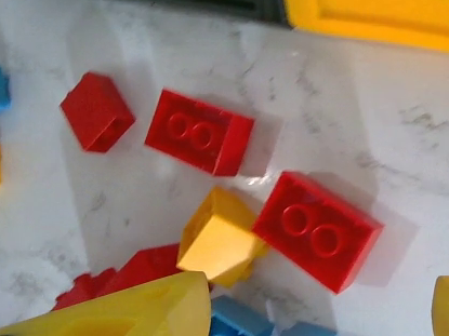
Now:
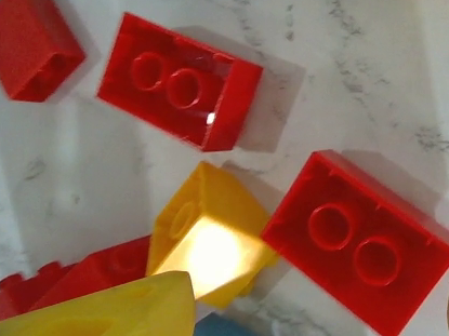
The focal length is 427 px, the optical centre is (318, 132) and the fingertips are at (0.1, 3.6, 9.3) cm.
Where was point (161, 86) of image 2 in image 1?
[187, 135]
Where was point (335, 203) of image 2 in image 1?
[298, 204]
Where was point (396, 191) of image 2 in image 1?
[343, 197]
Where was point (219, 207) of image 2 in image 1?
[225, 215]
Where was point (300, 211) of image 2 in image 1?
[276, 211]
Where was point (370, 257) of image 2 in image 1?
[321, 238]
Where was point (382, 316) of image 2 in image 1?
[330, 277]
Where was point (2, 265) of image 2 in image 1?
[71, 276]
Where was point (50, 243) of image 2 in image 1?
[106, 256]
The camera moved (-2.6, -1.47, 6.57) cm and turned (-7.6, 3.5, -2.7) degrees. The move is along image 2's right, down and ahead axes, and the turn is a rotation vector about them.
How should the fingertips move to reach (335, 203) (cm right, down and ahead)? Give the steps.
Match in image 1: (298, 204)
Lens distortion: small
Corrected for the turn = (298, 204) rotated by (7.6, -3.5, 2.7) degrees = (270, 145)
Shift in x = 270 − 335 = -65 px
Pixels from centre = 270 − 318 = -48 px
Depth = (focal length × move right − pixels from centre × move ahead) ÷ shift = (427 × (-2.6) − (-48) × 6.57) ÷ (-65) = (-1110.2 − (-315.36)) ÷ (-65) = -794.84 ÷ (-65) = 12.2 cm
Right of the camera = (x − centre x) × depth ÷ focal length = (335 − 318) × 12.2 ÷ 427 = 0.5 cm
Down from the camera = (y − centre y) × depth ÷ focal length = (203 − 132) × 12.2 ÷ 427 = 2.0 cm
From the fingertips = (right, down, depth) − fingertips = (0.5, 2.0, 12.2) − (0.1, 3.6, 9.3) = (0.4, -1.6, 2.9) cm
If I closed now, would that point be between the fingertips? no
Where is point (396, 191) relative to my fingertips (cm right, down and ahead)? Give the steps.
Match in image 1: (343, 197)
Lens distortion: small
Corrected for the turn = (343, 197) rotated by (7.6, -3.5, 2.7) degrees = (315, 140)
Shift in x = 315 − 396 = -81 px
Pixels from centre = 315 − 318 = -3 px
Depth = (focal length × move right − pixels from centre × move ahead) ÷ shift = (427 × (-2.6) − (-3) × 6.57) ÷ (-81) = (-1110.2 − (-19.71)) ÷ (-81) = -1090.49 ÷ (-81) = 13.5 cm
Right of the camera = (x − centre x) × depth ÷ focal length = (396 − 318) × 13.5 ÷ 427 = 2.5 cm
Down from the camera = (y − centre y) × depth ÷ focal length = (191 − 132) × 13.5 ÷ 427 = 1.9 cm
From the fingertips = (right, down, depth) − fingertips = (2.5, 1.9, 13.5) − (0.1, 3.6, 9.3) = (2.4, -1.7, 4.2) cm
If I closed now, would that point be between the fingertips? no
